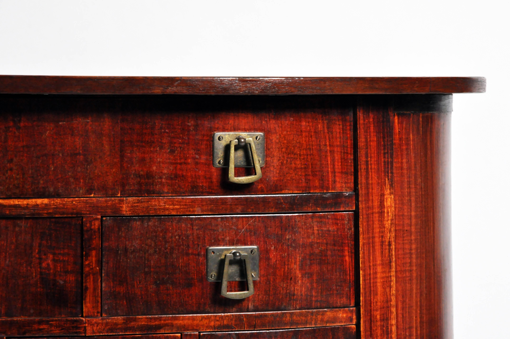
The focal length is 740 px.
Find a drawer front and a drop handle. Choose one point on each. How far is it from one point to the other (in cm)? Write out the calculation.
Drawer front: pixel (181, 275), depth ≈ 75.1 cm
Drop handle: pixel (247, 272), depth ≈ 74.5 cm
Difference across the image ≈ 6.7 cm
Depth difference = 75.1 - 74.5 = 0.6 cm
Distance = √(difference across the image² + depth difference²) = √(6.7² + 0.6²) = 6.7 cm
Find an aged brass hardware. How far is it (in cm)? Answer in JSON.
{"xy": [233, 267], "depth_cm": 75.4}
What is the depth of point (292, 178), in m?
0.755
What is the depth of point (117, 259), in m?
0.744
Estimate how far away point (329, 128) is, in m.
0.756
